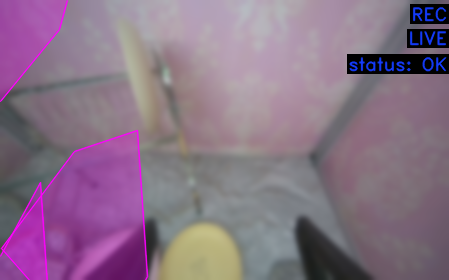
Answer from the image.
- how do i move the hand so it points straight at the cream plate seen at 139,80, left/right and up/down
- 121 mm left and 54 mm up to line up with the cream plate seen at 139,80.
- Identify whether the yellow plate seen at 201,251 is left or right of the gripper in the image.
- Left for the yellow plate seen at 201,251.
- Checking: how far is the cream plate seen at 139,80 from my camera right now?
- I'd estimate 227 mm.
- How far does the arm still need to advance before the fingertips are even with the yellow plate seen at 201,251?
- It's 189 mm.
